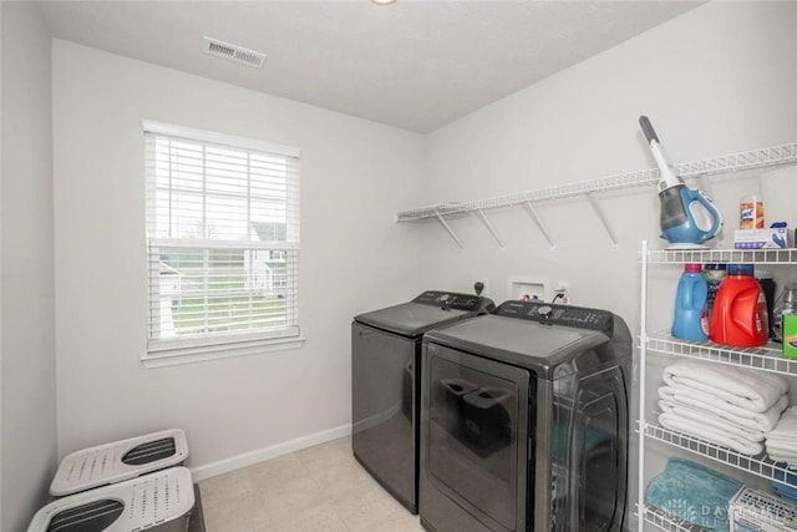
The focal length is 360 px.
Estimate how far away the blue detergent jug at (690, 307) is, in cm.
138.0
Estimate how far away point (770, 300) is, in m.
1.336
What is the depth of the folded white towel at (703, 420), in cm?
130.4
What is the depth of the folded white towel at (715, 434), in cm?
129.7
